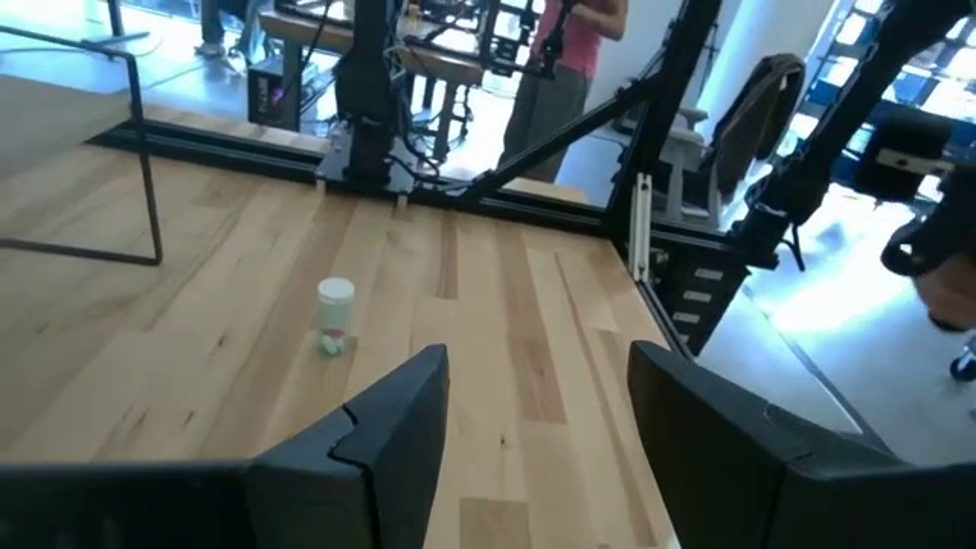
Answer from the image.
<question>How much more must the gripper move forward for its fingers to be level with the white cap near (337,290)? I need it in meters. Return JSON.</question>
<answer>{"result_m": 0.255}</answer>
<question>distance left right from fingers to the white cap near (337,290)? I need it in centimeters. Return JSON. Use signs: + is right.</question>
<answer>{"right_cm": -13.0}</answer>
